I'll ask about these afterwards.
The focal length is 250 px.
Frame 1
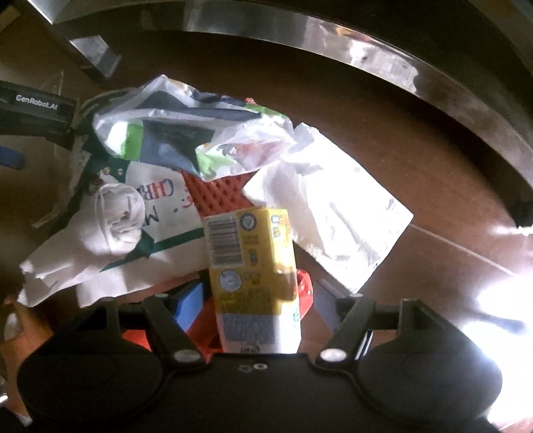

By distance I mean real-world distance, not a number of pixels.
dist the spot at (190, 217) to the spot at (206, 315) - 6.5cm
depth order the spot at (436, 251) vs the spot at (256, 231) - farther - the spot at (436, 251)
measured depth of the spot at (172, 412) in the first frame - 3.6cm
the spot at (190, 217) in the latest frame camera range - 15.5cm
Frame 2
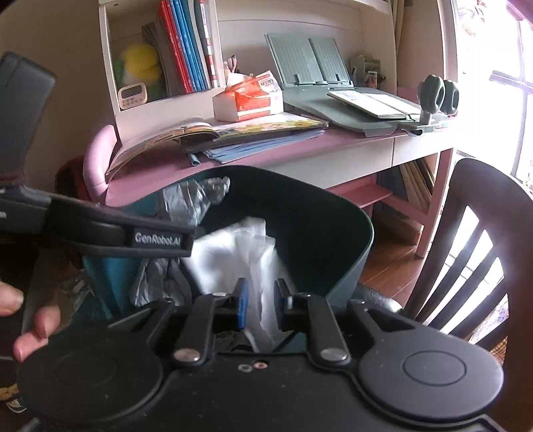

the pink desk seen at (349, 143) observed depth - 39.3cm
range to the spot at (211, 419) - 3.5cm
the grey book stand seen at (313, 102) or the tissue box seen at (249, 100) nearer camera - the tissue box
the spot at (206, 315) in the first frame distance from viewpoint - 15.3cm
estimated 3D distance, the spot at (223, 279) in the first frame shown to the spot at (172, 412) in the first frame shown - 8.3cm
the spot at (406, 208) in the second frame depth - 108.7cm
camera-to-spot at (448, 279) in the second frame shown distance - 29.0cm
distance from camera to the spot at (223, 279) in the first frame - 11.9cm
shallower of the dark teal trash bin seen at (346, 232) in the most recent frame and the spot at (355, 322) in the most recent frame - the spot at (355, 322) in the most recent frame
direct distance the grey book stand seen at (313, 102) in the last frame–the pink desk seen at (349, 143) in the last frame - 19.5cm
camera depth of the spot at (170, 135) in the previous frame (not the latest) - 13.6cm
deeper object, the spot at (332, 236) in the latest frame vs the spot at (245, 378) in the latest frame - the spot at (332, 236) in the latest frame
